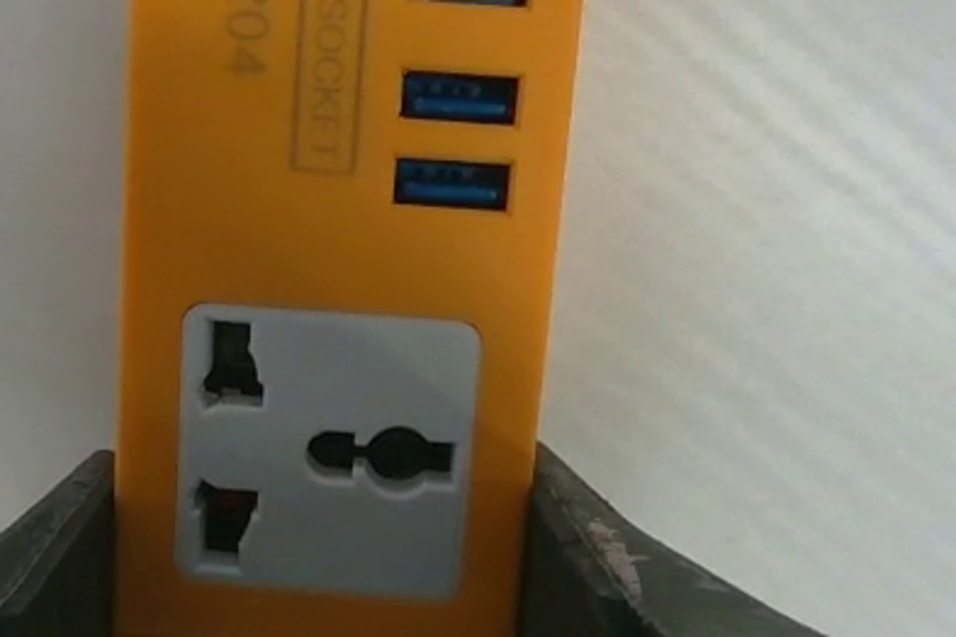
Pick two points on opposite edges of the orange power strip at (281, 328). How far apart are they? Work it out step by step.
Real size ≈ 4.7 cm
Opposite edges: (126, 323), (546, 337)
Apparent size = √((546 − 126)² + (337 − 323)²) = 420 px
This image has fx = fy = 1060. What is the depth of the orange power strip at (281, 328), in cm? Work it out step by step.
Depth = focal length × real size ÷ apparent size = 1060 × 4.7 ÷ 420 = 11.9 cm
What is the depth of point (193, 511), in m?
0.122
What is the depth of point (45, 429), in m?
0.156
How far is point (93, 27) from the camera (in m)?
0.144
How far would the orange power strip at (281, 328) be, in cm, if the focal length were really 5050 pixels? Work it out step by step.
Depth = focal length × real size ÷ apparent size = 5050 × 4.7 ÷ 420 = 56.5 cm
